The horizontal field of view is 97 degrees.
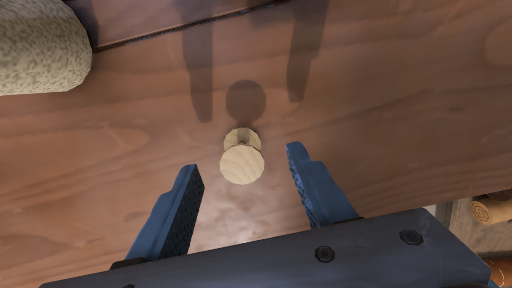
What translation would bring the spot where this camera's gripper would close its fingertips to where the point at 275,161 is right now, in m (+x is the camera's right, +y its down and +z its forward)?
(0.024, 0.000, 0.041)

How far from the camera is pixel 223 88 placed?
16.6 centimetres

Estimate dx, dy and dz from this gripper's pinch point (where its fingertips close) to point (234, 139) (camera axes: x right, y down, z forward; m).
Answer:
(-0.009, -0.018, 0.027)

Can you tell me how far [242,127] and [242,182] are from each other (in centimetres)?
4.4

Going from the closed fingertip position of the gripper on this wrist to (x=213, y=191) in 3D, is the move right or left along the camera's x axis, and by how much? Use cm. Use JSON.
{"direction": "left", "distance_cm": 3.0}

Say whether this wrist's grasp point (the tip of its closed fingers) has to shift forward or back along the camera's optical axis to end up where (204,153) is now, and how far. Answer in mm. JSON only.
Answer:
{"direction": "forward", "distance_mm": 35}

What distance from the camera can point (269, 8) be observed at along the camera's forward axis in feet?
0.483

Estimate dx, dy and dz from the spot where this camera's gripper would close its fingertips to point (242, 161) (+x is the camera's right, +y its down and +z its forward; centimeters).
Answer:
(-0.1, -0.3, -0.1)

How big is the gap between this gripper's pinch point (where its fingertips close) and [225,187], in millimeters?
58

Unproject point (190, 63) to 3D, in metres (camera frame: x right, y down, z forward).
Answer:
(-0.045, -0.056, 0.158)

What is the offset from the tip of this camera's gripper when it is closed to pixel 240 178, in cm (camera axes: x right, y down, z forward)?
(-0.3, 0.9, 0.4)

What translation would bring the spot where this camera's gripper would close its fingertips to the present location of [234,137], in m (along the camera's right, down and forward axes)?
(-0.009, -0.020, 0.026)

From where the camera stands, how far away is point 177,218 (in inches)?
4.13

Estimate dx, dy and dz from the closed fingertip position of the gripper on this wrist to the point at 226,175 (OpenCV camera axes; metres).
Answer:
(-0.012, 0.006, 0.002)

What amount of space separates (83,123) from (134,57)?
0.217ft

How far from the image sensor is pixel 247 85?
0.166 m

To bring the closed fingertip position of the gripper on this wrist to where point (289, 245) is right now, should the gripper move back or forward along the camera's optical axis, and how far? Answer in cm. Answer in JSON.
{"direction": "back", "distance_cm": 9.2}

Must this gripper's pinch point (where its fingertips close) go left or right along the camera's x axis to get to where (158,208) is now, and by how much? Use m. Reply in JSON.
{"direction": "left", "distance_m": 0.039}

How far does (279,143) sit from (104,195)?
157 mm

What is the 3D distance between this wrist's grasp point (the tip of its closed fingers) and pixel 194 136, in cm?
5.4
